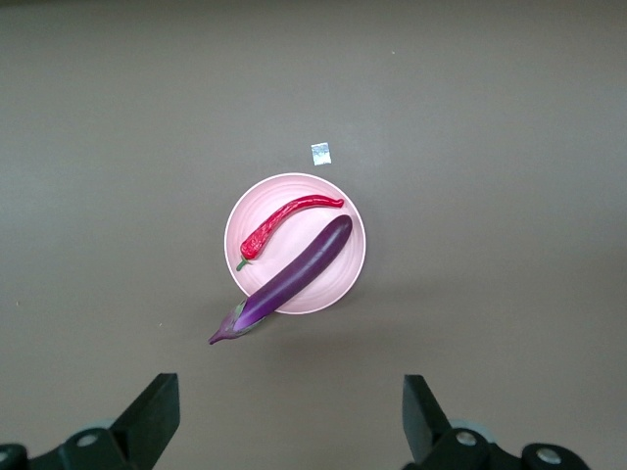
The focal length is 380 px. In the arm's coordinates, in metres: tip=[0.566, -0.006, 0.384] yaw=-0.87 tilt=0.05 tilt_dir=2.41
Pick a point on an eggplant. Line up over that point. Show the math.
Eggplant: at (323, 250)
Where the gripper would land: (321, 262)
Gap right in the image: about 0.004 m
Gap up in the image: about 0.017 m
Image right, in the arm's axes = (cos(yaw), sin(yaw)) = (cos(-0.87), sin(-0.87)) = (0.645, -0.764)
Image up, in the arm's axes = (-sin(yaw), cos(yaw)) = (0.764, 0.645)
Move = gap right * image right + gap up * image up = 0.004 * (0.645, -0.764) + 0.017 * (0.764, 0.645) = (0.016, 0.008) m
Goal = tip + move = (0.566, -0.006) + (0.016, 0.008) = (0.582, 0.002) m
Distance to move = sqrt(0.016^2 + 0.008^2) = 0.018 m
Already lined up (within 0.02 m)? 0.018 < 0.02, so yes
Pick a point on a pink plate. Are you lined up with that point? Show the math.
Pink plate: at (270, 193)
Where the gripper would land: (321, 262)
Gap right in the image: about -0.071 m
Gap up in the image: about 0.093 m
Image right, in the arm's axes = (cos(yaw), sin(yaw)) = (cos(-0.87), sin(-0.87)) = (0.645, -0.764)
Image up, in the arm's axes = (-sin(yaw), cos(yaw)) = (0.764, 0.645)
Move = gap right * image right + gap up * image up = -0.071 * (0.645, -0.764) + 0.093 * (0.764, 0.645) = (0.025, 0.114) m
Goal = tip + move = (0.566, -0.006) + (0.025, 0.114) = (0.591, 0.108) m
Distance to move = sqrt(0.025^2 + 0.114^2) = 0.117 m
Lined up (within 0.02 m)? 0.117 >= 0.02, so no
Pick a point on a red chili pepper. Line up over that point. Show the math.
Red chili pepper: at (253, 244)
Where the gripper would land: (321, 262)
Gap right in the image: about -0.095 m
Gap up in the image: about 0.022 m
Image right, in the arm's axes = (cos(yaw), sin(yaw)) = (cos(-0.87), sin(-0.87)) = (0.645, -0.764)
Image up, in the arm's axes = (-sin(yaw), cos(yaw)) = (0.764, 0.645)
Move = gap right * image right + gap up * image up = -0.095 * (0.645, -0.764) + 0.022 * (0.764, 0.645) = (-0.044, 0.087) m
Goal = tip + move = (0.566, -0.006) + (-0.044, 0.087) = (0.522, 0.081) m
Distance to move = sqrt((-0.044)^2 + 0.087^2) = 0.097 m
Already lined up (within 0.02 m)? 0.097 >= 0.02, so no
